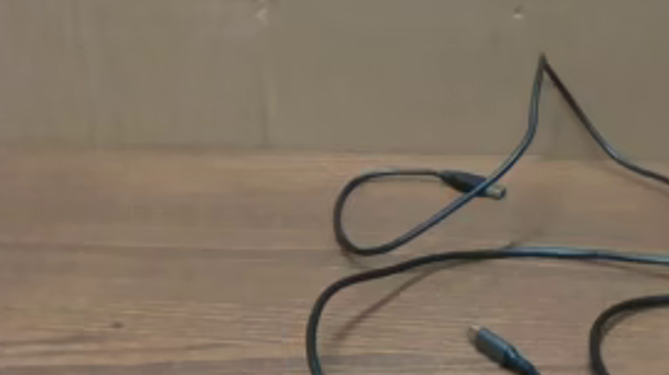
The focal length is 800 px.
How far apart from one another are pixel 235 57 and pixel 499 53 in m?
0.203

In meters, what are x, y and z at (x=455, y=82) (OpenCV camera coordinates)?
(0.093, -0.079, 0.603)

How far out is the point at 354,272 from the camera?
0.479 meters

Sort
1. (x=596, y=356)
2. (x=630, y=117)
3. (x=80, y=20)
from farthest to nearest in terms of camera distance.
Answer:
(x=80, y=20) → (x=630, y=117) → (x=596, y=356)

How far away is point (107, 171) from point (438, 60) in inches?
10.52

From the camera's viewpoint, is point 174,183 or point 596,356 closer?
point 596,356

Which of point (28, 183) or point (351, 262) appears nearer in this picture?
point (351, 262)

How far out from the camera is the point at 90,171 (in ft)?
2.075

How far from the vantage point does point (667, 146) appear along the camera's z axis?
1.934ft

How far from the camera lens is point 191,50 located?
0.633m

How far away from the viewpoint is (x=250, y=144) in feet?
2.151

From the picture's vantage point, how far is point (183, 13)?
622 mm

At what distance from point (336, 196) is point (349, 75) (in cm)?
10.2

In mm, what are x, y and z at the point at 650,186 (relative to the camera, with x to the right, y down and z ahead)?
(227, -1, 559)

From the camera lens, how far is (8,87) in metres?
0.676

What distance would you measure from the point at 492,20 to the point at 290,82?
162mm

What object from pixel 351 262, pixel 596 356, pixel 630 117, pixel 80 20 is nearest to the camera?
pixel 596 356

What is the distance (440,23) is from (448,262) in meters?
0.196

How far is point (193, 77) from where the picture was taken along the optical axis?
2.106 feet

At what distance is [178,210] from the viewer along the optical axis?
566mm

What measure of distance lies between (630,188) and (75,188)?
404 mm

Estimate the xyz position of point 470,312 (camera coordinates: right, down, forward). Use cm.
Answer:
(7.5, 6.8, 43.4)
